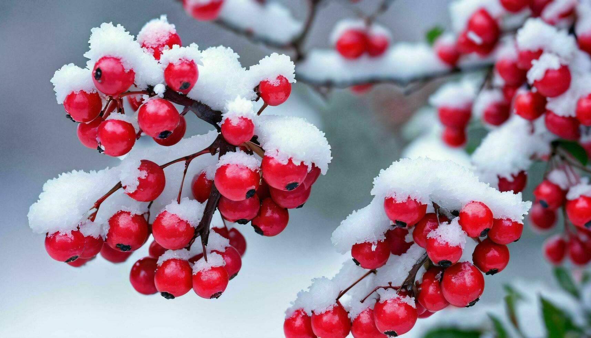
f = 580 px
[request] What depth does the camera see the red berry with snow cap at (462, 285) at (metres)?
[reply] 0.111 m.
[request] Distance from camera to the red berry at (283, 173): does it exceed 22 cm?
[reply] No.
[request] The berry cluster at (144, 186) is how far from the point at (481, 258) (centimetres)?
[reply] 6.6 cm.
